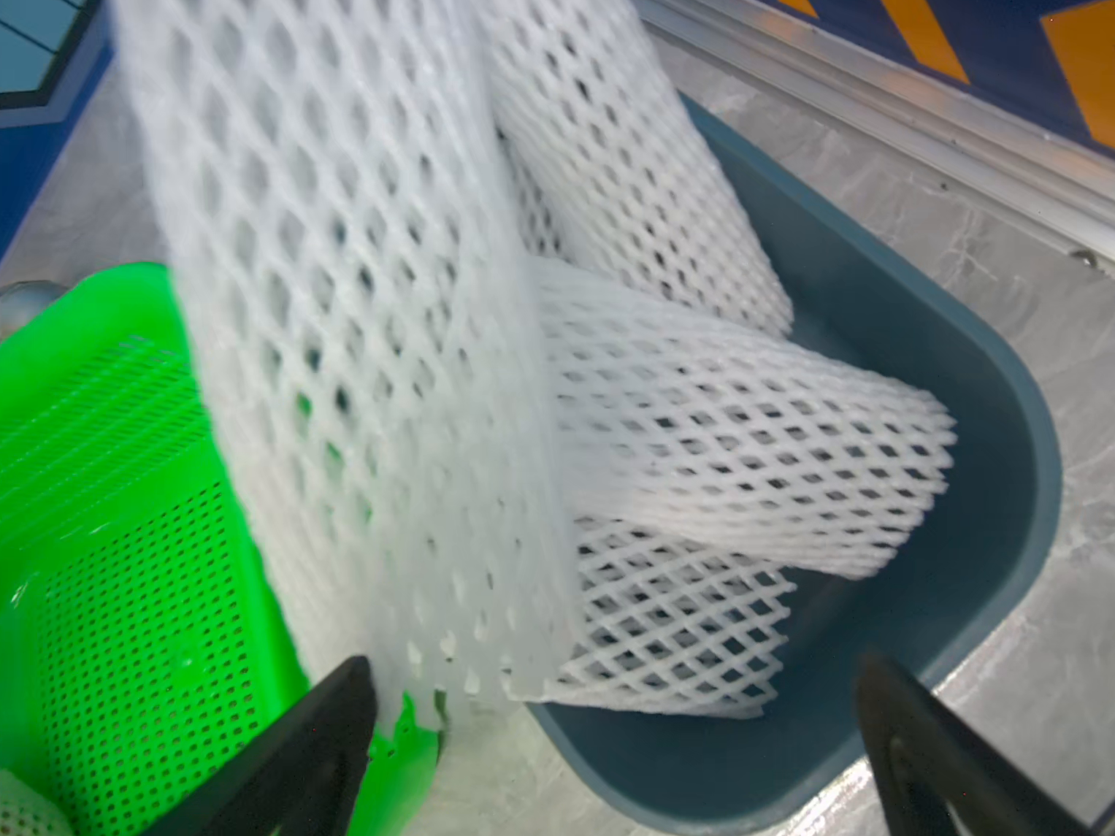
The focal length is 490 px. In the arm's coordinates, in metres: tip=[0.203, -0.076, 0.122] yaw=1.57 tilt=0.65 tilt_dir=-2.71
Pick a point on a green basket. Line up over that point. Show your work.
Green basket: at (115, 646)
Going straight down, the gripper lands at: (676, 610)
Gap right in the image ≈ -0.362 m
Gap up in the image ≈ -0.064 m
Image right, in the arm's axes = (cos(yaw), sin(yaw)) = (cos(1.57), sin(1.57)) = (0.001, 1.000)
Image up, in the arm's axes = (-sin(yaw), cos(yaw)) = (-1.000, 0.001)
Move = gap right × image right + gap up × image up = -0.362 × (0.001, 1.000) + (-0.064) × (-1.000, 0.001) = (0.064, -0.362) m
New position = tip + move = (0.203, -0.076) + (0.064, -0.362) = (0.267, -0.438) m
Distance to move = √(0.064² + (-0.362)²) = 0.368 m
Lined up before the move (within 0.02 m)? 0.368 ≥ 0.02, so no
